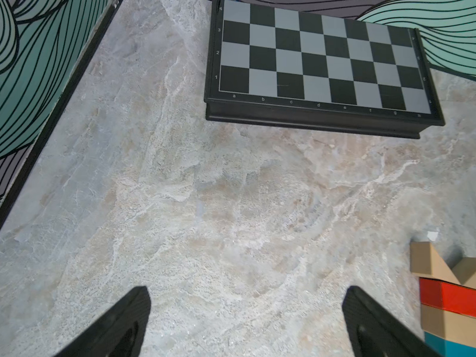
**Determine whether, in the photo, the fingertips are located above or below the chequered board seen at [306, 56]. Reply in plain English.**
In the photo, the fingertips are below the chequered board seen at [306, 56].

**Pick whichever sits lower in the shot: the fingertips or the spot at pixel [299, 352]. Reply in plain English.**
The spot at pixel [299, 352] is lower in the shot.

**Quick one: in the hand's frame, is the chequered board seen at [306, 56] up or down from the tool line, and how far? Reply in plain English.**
Jog 4.3 in up.

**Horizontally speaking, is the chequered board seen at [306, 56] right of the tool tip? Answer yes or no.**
yes

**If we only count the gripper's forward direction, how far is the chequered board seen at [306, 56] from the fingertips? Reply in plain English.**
Approx. 11.4 in.

